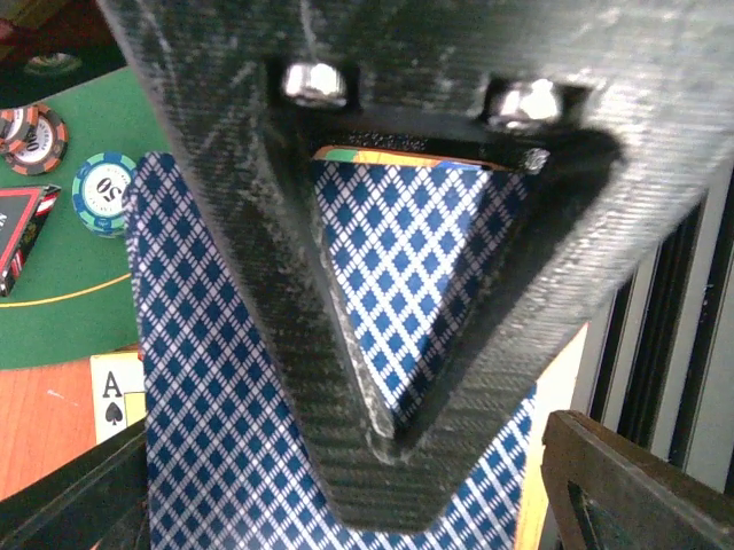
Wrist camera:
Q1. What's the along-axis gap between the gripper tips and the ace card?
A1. Estimated 108 millimeters.

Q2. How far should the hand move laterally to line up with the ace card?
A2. Estimate: 124 millimeters left.

